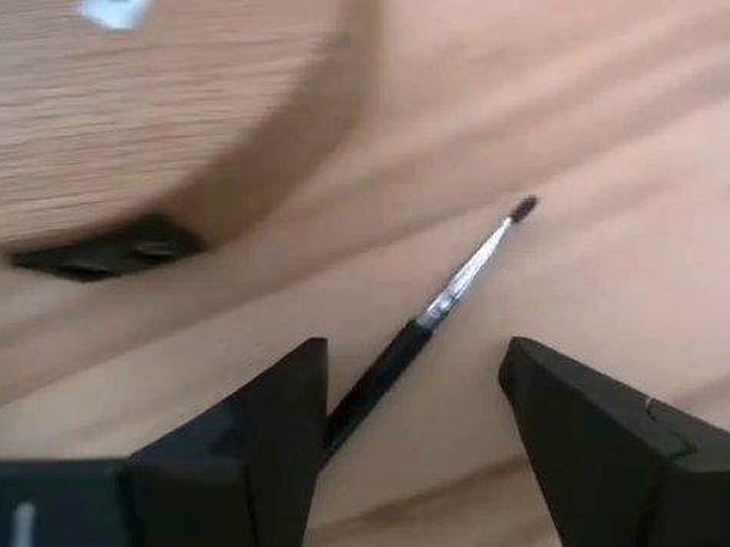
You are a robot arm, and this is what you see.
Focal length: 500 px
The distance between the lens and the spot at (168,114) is 0.081 meters.
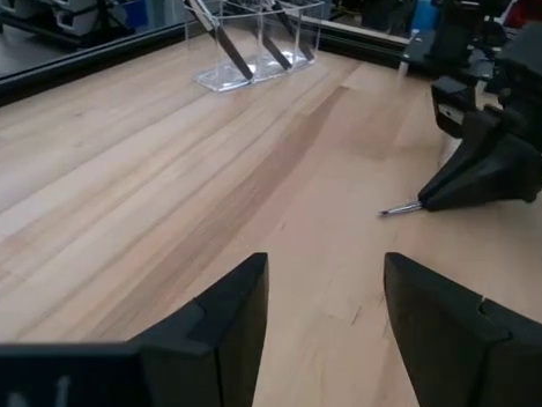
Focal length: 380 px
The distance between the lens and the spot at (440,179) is 0.286 meters.
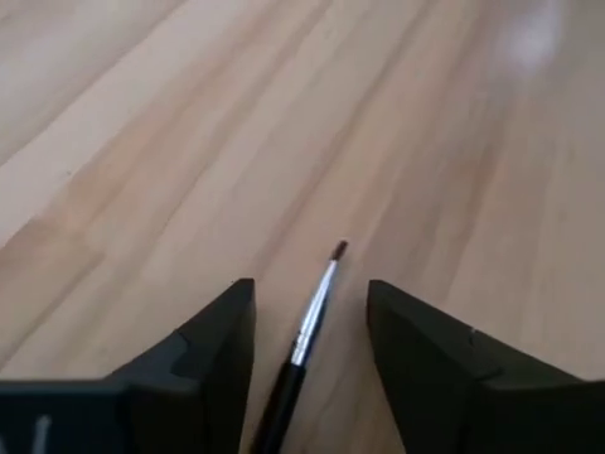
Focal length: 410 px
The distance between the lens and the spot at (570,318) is 0.111 meters.
